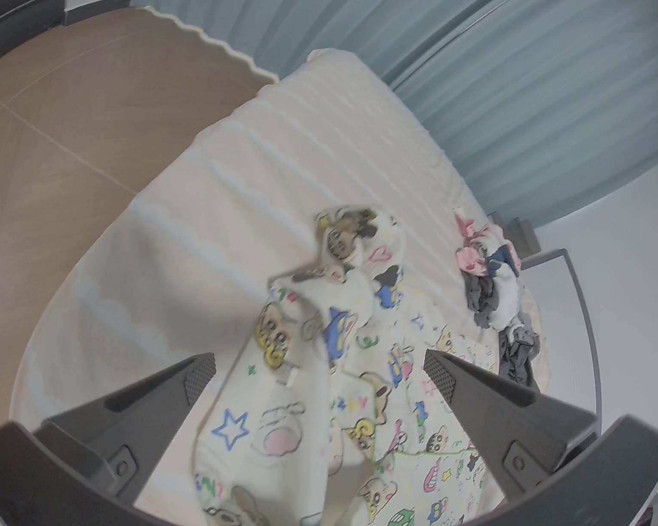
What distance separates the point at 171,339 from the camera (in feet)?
0.40

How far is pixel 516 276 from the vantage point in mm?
520

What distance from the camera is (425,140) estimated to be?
0.78 meters

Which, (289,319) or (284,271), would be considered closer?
(289,319)

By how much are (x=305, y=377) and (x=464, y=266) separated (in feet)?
1.62

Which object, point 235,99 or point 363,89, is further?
point 235,99

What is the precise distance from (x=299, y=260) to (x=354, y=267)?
54mm

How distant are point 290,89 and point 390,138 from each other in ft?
0.96

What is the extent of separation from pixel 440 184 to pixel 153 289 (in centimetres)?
75.9

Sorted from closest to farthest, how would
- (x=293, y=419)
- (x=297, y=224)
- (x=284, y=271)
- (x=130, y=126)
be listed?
(x=293, y=419) < (x=284, y=271) < (x=297, y=224) < (x=130, y=126)

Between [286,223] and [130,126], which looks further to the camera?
[130,126]

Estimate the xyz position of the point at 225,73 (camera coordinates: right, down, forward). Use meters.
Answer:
(-0.509, -0.938, 0.806)

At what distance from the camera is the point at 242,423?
0.387 ft

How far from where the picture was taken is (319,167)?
0.28 metres

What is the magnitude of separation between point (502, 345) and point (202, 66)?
1.68 meters

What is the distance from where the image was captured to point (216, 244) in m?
0.17

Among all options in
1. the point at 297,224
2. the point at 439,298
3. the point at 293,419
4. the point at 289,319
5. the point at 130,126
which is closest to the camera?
the point at 293,419

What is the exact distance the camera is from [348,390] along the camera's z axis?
180mm

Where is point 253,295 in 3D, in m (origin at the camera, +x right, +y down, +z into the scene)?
(-0.060, 0.027, 0.171)

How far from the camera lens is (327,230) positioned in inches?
8.58

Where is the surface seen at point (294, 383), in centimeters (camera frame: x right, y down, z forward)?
(-2.3, 8.5, 14.6)

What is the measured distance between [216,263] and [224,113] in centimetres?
91.3

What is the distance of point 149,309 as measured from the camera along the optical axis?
0.12m
